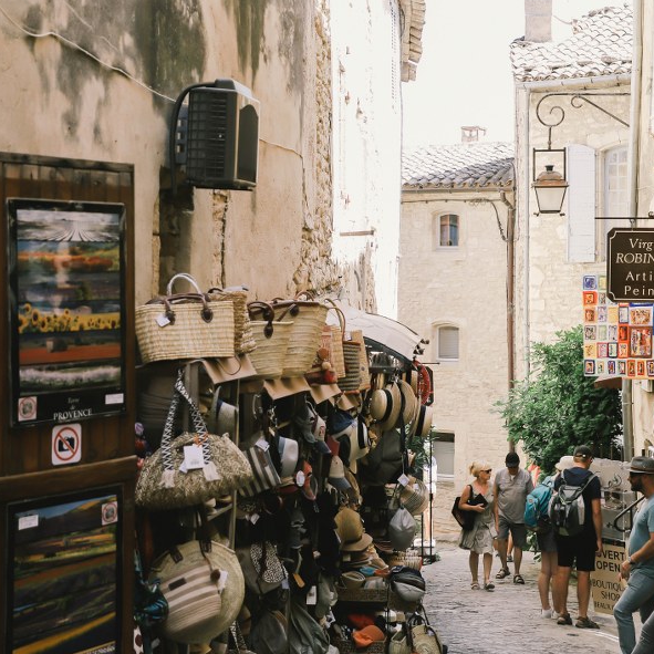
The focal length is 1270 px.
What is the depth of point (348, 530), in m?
8.44
